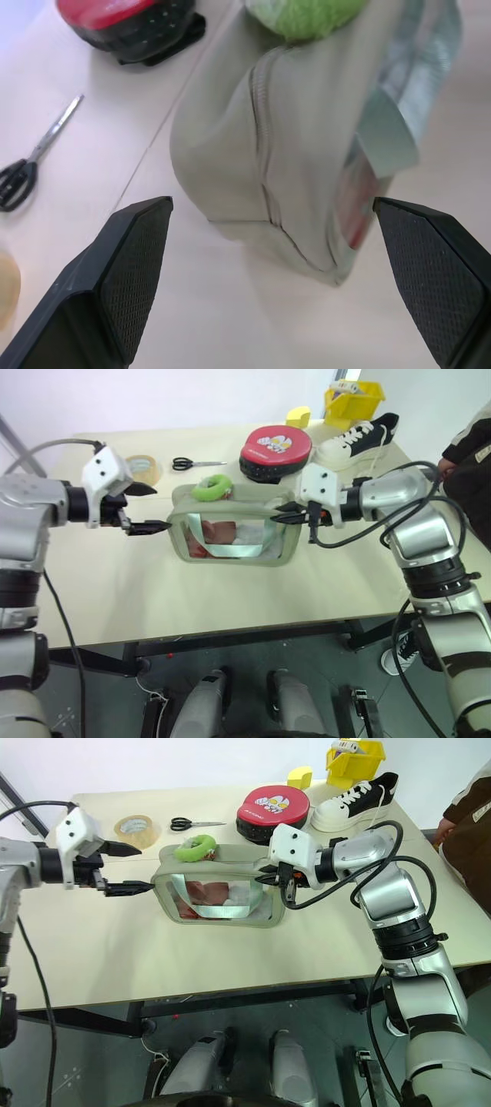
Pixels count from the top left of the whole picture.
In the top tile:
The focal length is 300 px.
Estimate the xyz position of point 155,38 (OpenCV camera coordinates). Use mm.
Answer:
(-105, -168, 348)

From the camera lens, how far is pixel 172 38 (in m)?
0.356

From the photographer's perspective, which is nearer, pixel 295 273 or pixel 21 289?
pixel 295 273

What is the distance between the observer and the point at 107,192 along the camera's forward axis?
12.37 inches

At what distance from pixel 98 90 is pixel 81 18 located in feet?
0.271

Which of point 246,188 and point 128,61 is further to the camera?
point 128,61

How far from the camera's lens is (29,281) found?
29.9 cm

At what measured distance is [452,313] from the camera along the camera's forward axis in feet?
0.215

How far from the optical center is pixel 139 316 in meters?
0.073

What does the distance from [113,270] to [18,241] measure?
34.4 centimetres

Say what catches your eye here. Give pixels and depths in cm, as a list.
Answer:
- keychain (306, 15): 11.7 cm

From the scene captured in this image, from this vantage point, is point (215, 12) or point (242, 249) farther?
point (215, 12)

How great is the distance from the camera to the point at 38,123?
1.313 feet

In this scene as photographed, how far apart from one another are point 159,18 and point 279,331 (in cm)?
33.5

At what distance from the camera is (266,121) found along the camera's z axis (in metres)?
0.119

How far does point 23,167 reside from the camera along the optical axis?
0.358 meters

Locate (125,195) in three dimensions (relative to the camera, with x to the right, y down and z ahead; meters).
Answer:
(-0.123, 0.011, 0.307)

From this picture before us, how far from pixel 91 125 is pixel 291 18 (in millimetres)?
323
